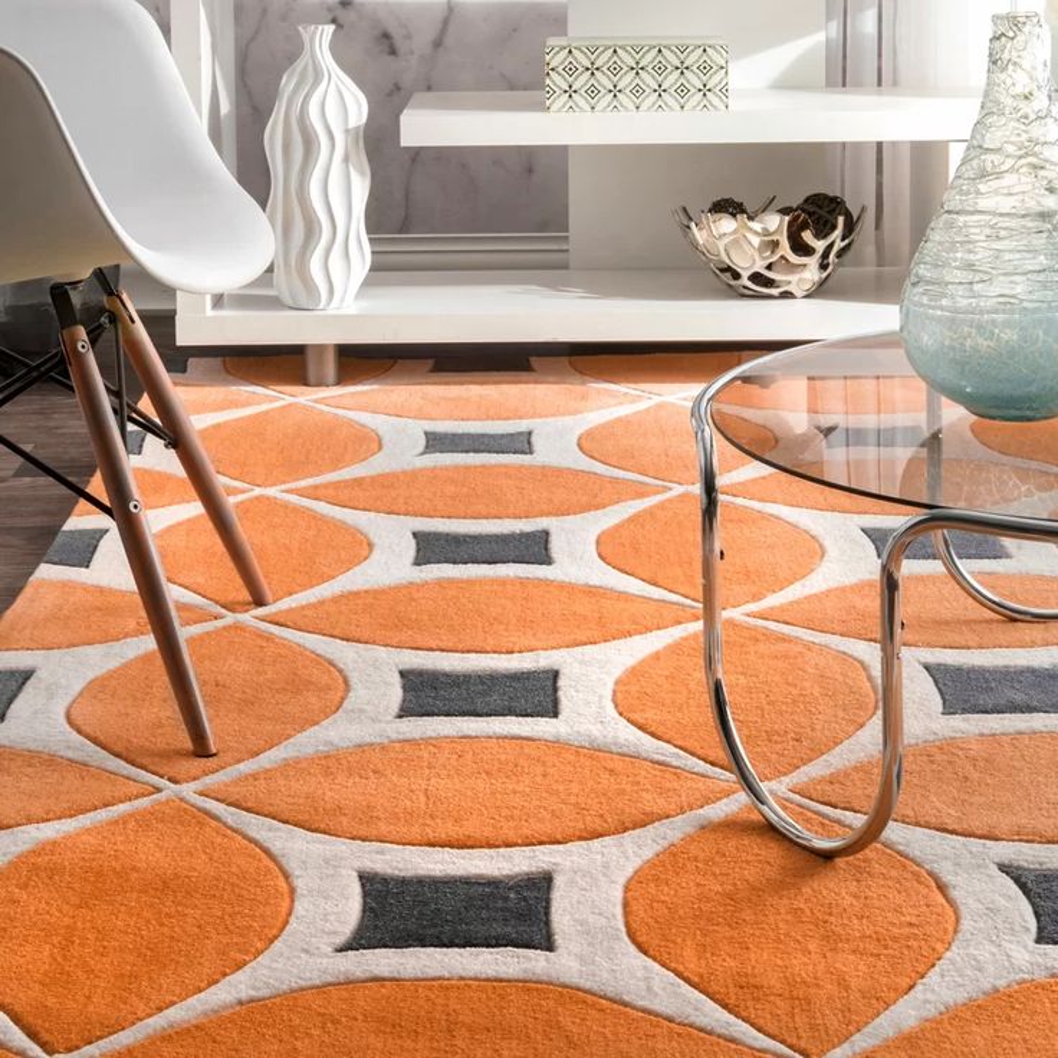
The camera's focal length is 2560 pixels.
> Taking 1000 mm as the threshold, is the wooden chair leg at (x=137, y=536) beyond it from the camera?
yes
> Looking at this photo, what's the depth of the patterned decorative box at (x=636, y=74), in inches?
roughly 126.5 in
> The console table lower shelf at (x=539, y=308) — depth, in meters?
roughly 3.252 m
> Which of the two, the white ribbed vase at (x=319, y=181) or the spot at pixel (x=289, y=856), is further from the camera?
the white ribbed vase at (x=319, y=181)
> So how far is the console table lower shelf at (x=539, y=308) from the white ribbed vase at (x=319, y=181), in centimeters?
roughly 32.6 cm
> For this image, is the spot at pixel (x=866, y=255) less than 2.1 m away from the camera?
no
